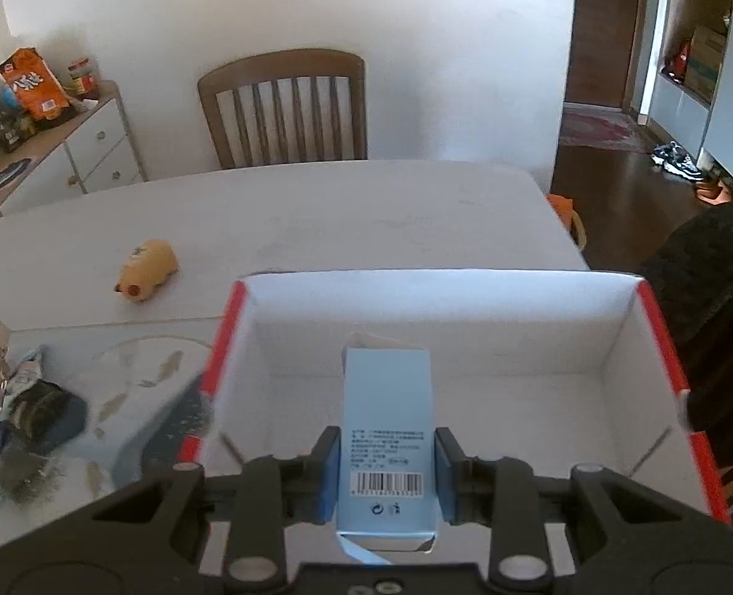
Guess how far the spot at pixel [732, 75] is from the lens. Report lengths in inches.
58.2 inches, roughly.
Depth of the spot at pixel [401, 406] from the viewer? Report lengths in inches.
That's 5.0 inches.
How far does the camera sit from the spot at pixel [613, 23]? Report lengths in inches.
Roughly 85.4 inches from the viewpoint.
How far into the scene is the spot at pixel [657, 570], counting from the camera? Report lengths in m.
I'd say 0.046 meters.
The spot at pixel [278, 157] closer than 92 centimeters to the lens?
no
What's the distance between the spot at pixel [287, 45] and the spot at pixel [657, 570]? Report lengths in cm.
About 126.4 centimeters, straight-line.
